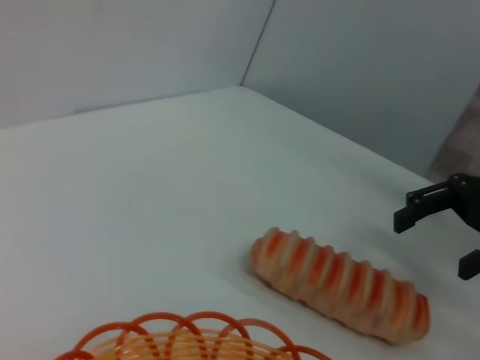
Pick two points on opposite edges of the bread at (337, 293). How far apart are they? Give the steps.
True size: about 5.2 cm
Opposite edges: (327, 317), (352, 259)
Apparent size = sqrt((352 - 327)^2 + (317 - 259)^2) = 63 px
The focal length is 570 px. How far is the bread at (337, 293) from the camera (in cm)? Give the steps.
Distance from the camera = focal length * true size / apparent size = 570 * 5.2 / 63 = 47.0 cm
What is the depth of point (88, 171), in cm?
52.1
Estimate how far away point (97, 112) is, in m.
0.619
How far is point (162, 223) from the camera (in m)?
0.490
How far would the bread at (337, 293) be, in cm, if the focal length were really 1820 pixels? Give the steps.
Distance from the camera = focal length * true size / apparent size = 1820 * 5.2 / 63 = 150.2 cm
